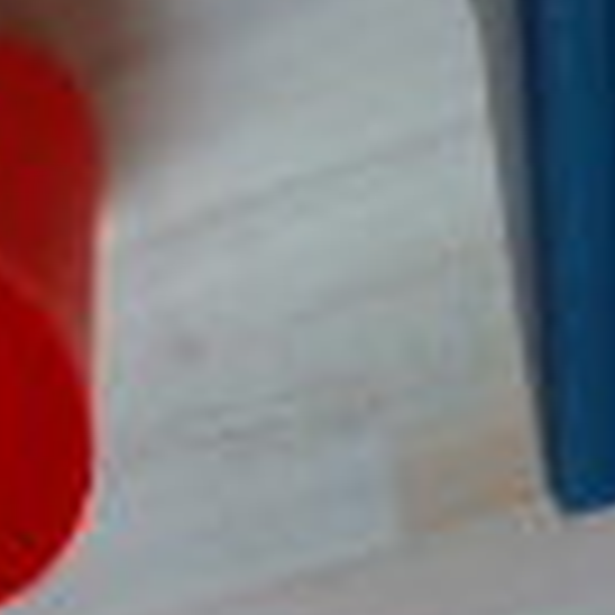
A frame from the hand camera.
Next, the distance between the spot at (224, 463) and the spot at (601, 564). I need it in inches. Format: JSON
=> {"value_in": 4.9}
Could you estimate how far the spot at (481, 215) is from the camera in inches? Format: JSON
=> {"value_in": 12.3}
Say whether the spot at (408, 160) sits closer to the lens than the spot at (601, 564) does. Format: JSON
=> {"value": true}
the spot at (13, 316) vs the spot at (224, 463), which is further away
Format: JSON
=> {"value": "spot at (224, 463)"}
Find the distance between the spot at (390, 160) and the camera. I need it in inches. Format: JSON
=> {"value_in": 12.0}
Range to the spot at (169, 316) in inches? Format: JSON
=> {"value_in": 12.8}
